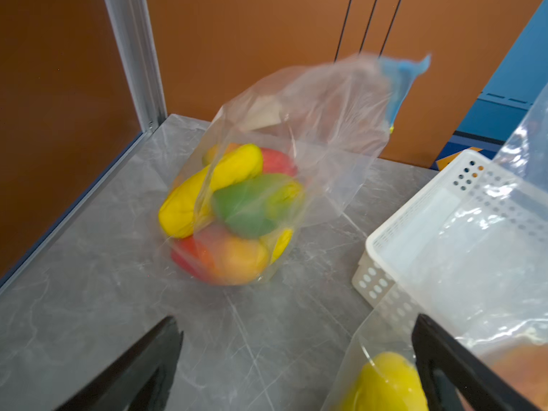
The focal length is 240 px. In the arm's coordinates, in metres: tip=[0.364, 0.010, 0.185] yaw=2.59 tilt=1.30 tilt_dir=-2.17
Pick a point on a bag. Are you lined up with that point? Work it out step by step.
Bag: pixel (272, 174)
Spot straight below the gripper: (259, 406)
Error right in the picture ≈ -0.016 m (as if seen from straight overhead; perspective puts the point's pixel right of the landing spot)
Error up in the picture ≈ 0.156 m
Picture right, in the arm's axes = (cos(yaw), sin(yaw)) = (cos(2.59), sin(2.59)) = (-0.852, 0.524)
Picture up, in the arm's axes = (-sin(yaw), cos(yaw)) = (-0.524, -0.852)
Move = error right × picture right + error up × picture up = -0.016 × (-0.852, 0.524) + 0.156 × (-0.524, -0.852) = (-0.068, -0.141) m
New position = tip + move = (0.364, 0.010) + (-0.068, -0.141) = (0.296, -0.131) m
Length of the move = √((-0.068)² + (-0.141)²) = 0.157 m
Lined up (within 0.02 m)? 0.157 ≥ 0.02, so no
